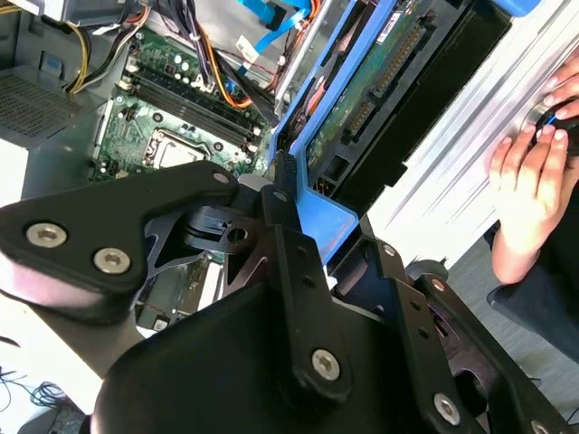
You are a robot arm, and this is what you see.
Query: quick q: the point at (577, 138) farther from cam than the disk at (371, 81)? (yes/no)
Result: Yes.
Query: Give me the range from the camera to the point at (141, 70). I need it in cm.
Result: 37.2
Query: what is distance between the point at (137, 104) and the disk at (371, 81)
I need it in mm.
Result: 344
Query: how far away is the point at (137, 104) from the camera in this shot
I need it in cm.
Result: 39.7
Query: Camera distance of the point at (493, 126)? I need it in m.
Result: 0.437
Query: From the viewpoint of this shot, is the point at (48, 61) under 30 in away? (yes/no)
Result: Yes.
